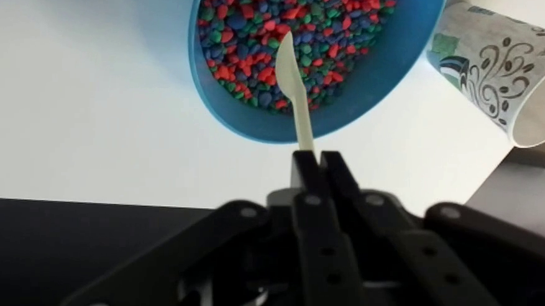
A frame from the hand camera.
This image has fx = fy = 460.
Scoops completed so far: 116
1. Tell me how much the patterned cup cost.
Can't tell from the photo.
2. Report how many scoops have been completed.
116 scoops
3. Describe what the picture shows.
A black gripper holds a pale plastic utensil over a blue bowl of red, green and blue pebbles on a white surface, with a patterned cup lying on its side nearby.
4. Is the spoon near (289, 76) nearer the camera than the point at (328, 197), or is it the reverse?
It looks like the point at (328, 197) is nearer.
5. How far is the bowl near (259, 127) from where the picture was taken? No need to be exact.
It's roughly 31 cm from the lens.
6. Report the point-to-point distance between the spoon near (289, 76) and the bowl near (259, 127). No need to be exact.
I get 8 cm.
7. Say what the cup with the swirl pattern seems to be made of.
It seems to be made of paper.
